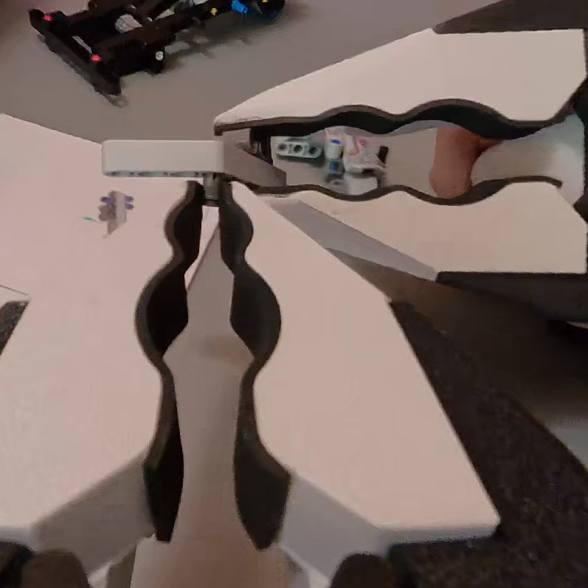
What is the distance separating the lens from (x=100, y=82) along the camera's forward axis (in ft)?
0.986

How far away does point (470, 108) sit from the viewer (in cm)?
16.6

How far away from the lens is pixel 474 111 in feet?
0.552

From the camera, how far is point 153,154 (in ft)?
0.455

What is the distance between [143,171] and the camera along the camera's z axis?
0.454 feet

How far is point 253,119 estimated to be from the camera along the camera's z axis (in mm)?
159

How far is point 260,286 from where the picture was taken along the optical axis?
10.1 cm

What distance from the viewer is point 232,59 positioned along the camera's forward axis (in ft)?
1.187
